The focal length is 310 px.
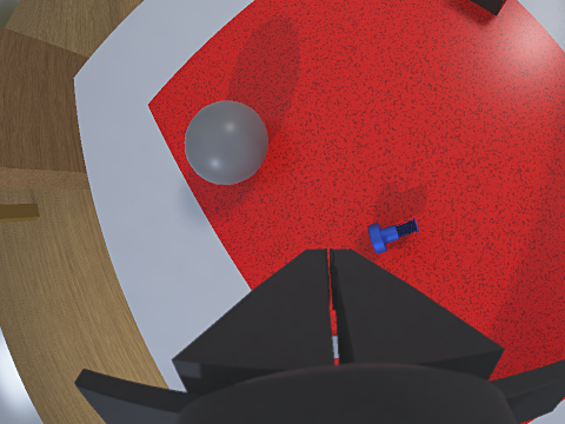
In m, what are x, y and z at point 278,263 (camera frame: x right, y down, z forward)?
(-0.004, 0.044, 0.259)

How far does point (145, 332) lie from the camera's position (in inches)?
13.01

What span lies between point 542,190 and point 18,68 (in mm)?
1560

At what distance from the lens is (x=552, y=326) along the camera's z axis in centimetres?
17.0

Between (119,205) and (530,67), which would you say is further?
(119,205)

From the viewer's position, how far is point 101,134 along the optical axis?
1.147 feet

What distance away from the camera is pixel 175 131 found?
29.8 cm

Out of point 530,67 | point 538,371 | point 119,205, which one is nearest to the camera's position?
point 538,371

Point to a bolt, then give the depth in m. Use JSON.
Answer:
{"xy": [390, 233], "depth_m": 0.207}

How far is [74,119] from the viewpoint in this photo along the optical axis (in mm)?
1075

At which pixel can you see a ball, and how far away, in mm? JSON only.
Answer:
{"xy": [226, 143], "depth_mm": 204}

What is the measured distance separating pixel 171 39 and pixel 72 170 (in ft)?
3.19

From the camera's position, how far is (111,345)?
1.44 m

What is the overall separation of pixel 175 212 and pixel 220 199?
57mm

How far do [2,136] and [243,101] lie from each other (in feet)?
3.49

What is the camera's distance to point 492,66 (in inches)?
7.26

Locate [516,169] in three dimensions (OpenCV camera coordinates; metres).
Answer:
(0.176, -0.033, 0.183)

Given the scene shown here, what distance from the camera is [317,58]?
0.24m

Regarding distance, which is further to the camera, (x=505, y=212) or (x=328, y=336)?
(x=505, y=212)
